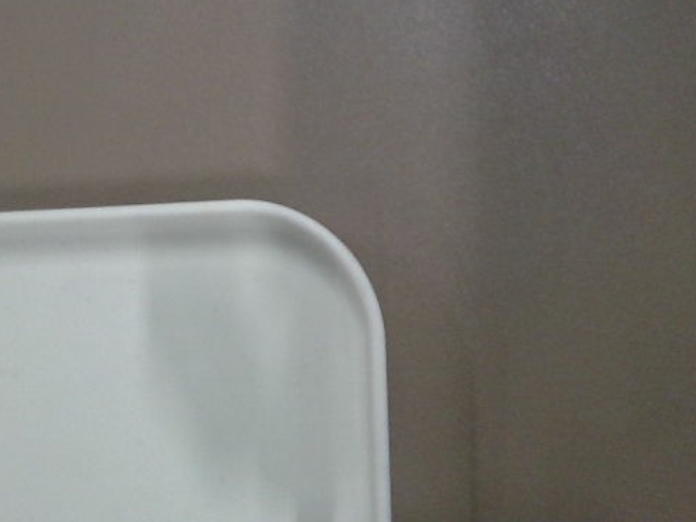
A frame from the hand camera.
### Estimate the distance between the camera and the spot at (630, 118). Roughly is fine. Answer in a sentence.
The photo places the spot at (630, 118) at a depth of 16cm.

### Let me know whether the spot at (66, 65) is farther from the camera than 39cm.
no

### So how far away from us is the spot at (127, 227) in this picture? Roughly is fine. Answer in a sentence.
The photo places the spot at (127, 227) at a depth of 17cm.

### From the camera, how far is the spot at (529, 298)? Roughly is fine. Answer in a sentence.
The spot at (529, 298) sits 16cm from the camera.

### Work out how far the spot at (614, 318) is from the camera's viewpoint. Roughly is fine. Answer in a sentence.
The depth of the spot at (614, 318) is 16cm.

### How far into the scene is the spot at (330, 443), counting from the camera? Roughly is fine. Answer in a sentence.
The spot at (330, 443) is at a depth of 16cm.

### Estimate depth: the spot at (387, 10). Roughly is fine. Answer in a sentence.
From the lens, the spot at (387, 10) is about 17cm away.

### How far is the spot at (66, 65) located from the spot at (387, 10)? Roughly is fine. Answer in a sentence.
In the real scene, the spot at (66, 65) and the spot at (387, 10) are separated by 9cm, point to point.

